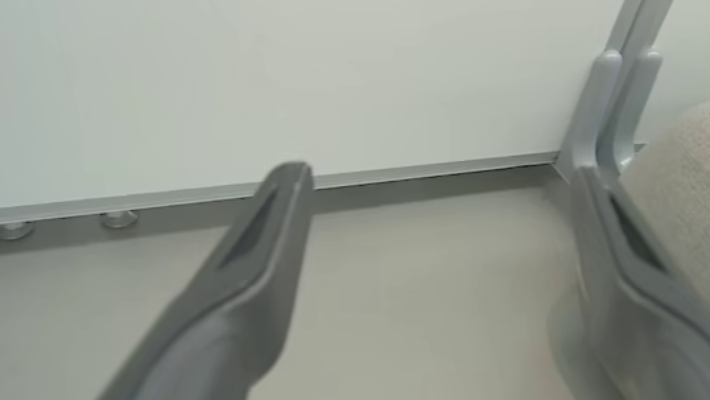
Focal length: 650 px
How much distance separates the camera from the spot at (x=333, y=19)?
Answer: 610 mm
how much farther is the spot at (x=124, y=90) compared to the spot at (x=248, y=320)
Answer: 509 mm
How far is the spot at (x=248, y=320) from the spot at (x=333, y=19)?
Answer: 560 mm
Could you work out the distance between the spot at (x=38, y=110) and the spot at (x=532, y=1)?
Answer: 496 mm
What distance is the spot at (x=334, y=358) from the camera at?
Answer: 654 mm
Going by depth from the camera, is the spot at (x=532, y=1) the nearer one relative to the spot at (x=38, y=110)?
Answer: No
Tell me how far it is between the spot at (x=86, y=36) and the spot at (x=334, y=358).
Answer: 374 mm
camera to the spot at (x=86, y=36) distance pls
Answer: 548 mm
